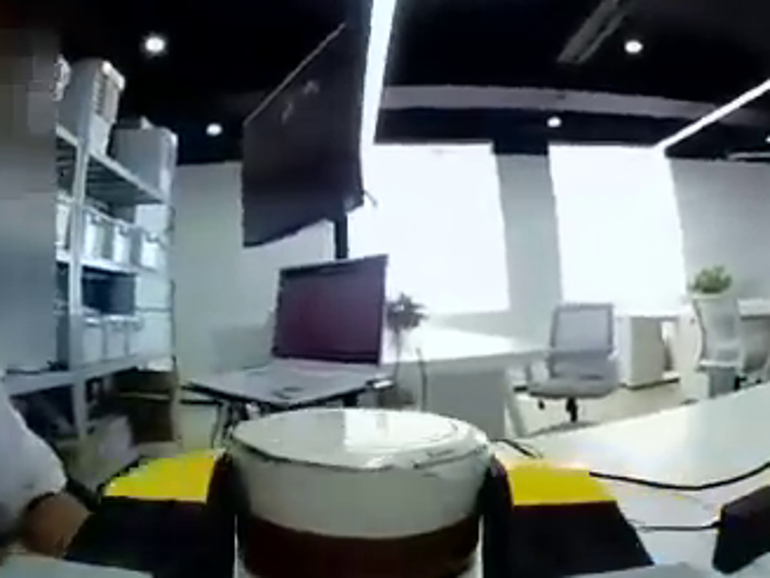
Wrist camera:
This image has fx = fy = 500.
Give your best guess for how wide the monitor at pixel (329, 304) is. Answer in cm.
21.4
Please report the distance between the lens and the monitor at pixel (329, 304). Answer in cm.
105.6
